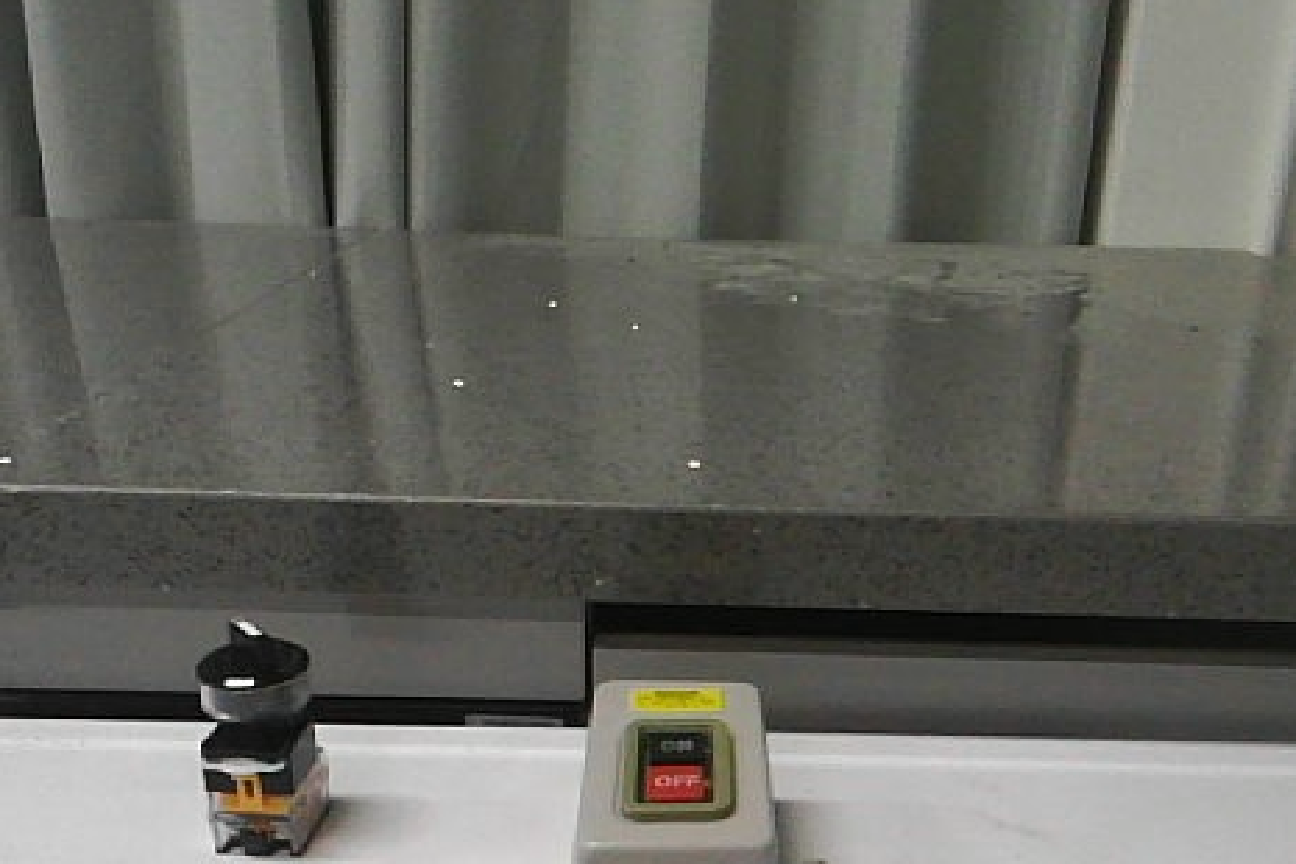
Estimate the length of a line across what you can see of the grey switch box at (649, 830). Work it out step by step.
Physical size ~ 5.5 cm
Endpoints: (578, 830), (773, 830)
Size in the image = 773 - 578 = 195 px
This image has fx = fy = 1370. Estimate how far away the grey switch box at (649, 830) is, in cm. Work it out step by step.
Distance from the camera = focal length * physical size / size in the image = 1370 * 5.5 / 195 = 38.6 cm
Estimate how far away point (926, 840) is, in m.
0.473
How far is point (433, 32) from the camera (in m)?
1.021
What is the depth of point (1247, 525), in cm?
49.3
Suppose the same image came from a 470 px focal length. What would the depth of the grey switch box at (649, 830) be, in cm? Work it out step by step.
Distance from the camera = focal length * physical size / size in the image = 470 * 5.5 / 195 = 13.3 cm
